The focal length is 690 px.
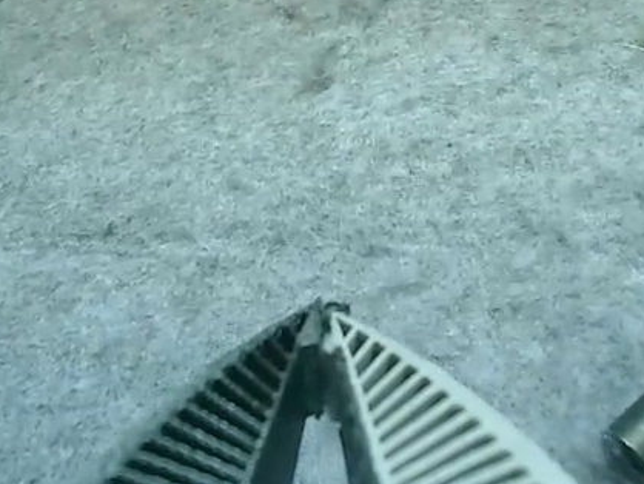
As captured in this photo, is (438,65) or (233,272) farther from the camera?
(438,65)

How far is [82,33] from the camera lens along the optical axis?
312mm

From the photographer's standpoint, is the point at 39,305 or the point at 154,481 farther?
the point at 39,305

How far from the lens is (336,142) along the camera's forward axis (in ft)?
0.806

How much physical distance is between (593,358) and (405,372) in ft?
0.327

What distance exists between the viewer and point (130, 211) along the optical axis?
24.8 centimetres

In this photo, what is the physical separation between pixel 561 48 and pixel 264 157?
0.380ft

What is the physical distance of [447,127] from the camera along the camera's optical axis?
9.37 inches

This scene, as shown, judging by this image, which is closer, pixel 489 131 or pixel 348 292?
pixel 348 292

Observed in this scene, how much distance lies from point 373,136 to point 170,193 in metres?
0.075

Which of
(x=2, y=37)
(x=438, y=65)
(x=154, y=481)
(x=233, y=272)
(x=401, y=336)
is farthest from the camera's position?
(x=2, y=37)

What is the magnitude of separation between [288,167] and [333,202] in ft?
0.078

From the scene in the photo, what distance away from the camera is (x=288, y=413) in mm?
111

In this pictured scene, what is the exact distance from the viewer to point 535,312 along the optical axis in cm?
19.6

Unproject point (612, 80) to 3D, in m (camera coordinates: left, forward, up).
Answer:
(-0.101, 0.235, 0.056)

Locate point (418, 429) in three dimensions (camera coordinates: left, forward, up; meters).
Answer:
(-0.013, 0.094, -0.025)

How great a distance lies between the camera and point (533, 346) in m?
0.191

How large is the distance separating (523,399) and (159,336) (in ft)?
0.359

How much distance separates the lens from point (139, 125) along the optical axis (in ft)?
0.889

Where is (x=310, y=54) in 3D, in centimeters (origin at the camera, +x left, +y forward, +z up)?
(0.5, 27.4, 7.5)

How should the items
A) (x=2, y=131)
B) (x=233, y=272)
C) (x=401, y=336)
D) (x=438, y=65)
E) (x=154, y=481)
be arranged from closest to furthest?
1. (x=154, y=481)
2. (x=401, y=336)
3. (x=233, y=272)
4. (x=438, y=65)
5. (x=2, y=131)

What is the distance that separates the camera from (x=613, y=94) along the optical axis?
23.2 centimetres

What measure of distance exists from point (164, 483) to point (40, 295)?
167 millimetres
